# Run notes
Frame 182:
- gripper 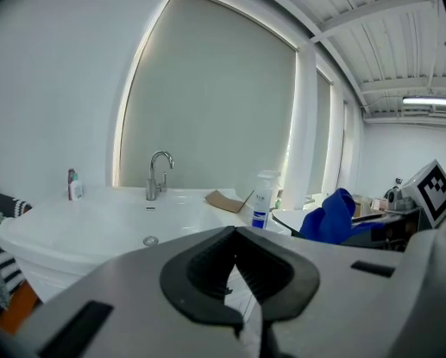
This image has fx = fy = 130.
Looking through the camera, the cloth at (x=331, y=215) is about 12.9 centimetres away.
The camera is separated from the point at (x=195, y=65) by 76.0 centimetres.
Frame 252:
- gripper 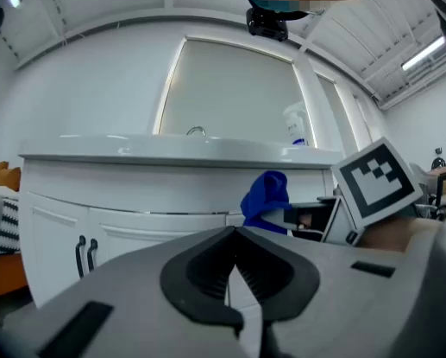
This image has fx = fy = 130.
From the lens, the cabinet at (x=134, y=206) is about 23.1 centimetres away.
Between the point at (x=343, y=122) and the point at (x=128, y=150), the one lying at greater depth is the point at (x=343, y=122).
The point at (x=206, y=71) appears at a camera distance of 105.1 centimetres.
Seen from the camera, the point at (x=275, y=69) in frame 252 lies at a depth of 124.4 centimetres.
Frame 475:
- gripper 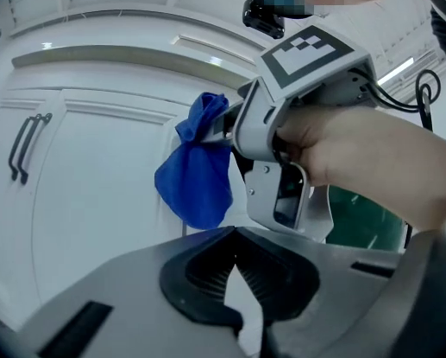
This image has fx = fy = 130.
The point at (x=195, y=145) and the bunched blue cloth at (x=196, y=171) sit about 3.4 centimetres from each other.
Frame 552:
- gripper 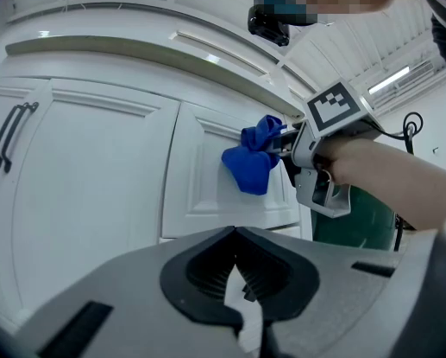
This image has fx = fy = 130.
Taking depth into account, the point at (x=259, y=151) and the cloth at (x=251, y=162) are 2.8 centimetres apart.
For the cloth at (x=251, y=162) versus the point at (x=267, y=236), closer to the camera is the point at (x=267, y=236).
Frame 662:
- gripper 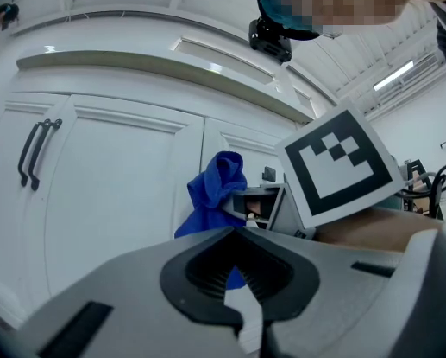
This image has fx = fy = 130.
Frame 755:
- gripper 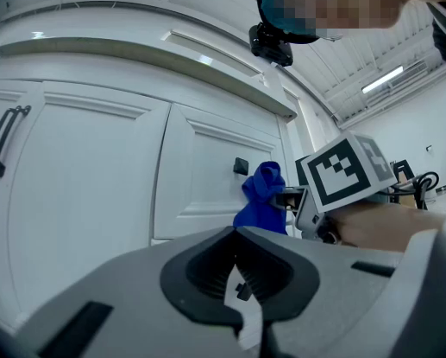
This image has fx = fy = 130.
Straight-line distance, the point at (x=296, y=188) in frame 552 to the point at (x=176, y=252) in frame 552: 16.4 centimetres.
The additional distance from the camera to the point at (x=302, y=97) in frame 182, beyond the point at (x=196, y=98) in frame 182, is 33.8 centimetres.
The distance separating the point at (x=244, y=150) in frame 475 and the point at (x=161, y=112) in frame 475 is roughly 18.5 centimetres.
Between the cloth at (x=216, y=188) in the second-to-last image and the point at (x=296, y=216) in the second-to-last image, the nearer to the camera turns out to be the point at (x=296, y=216) in the second-to-last image.
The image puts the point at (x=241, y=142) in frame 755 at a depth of 26.9 centimetres.
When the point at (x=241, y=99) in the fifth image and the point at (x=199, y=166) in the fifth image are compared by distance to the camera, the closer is the point at (x=199, y=166) in the fifth image.
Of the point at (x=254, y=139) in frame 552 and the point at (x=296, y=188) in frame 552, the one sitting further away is the point at (x=254, y=139) in frame 552.
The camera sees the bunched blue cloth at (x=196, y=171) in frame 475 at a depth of 14.8 centimetres.
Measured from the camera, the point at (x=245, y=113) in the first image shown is 102.3 centimetres away.
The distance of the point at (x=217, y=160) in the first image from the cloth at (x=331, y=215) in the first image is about 92.4 centimetres.
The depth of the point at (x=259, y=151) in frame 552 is 21.6 centimetres.
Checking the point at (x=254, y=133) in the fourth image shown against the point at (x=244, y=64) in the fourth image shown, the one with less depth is the point at (x=254, y=133) in the fourth image shown.
